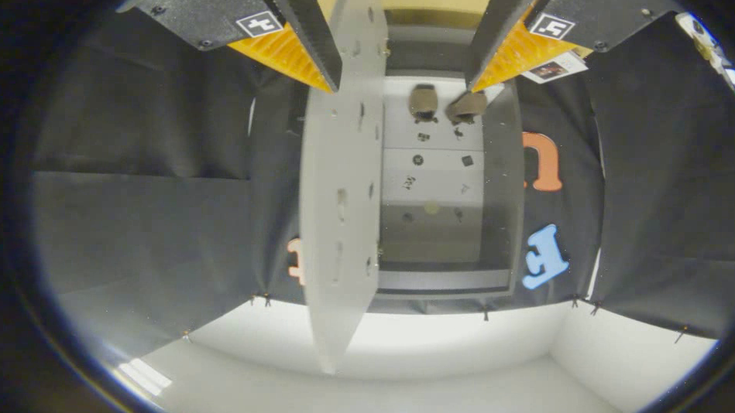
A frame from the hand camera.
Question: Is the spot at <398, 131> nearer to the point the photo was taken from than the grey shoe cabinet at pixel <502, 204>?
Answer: No.

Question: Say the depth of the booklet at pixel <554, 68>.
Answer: 58.4cm.

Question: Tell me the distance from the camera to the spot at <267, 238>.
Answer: 115.9cm.

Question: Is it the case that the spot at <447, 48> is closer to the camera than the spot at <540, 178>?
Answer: Yes.

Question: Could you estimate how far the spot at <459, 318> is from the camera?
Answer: 114.6cm.

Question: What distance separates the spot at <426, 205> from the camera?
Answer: 82.7cm.

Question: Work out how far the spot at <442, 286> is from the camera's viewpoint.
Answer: 57.9cm.

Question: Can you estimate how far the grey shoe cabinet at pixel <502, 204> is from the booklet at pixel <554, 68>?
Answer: 65.9cm.

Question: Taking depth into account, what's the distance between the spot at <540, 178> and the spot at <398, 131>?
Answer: 68.3cm.

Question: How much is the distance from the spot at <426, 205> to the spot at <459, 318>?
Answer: 82.4cm.

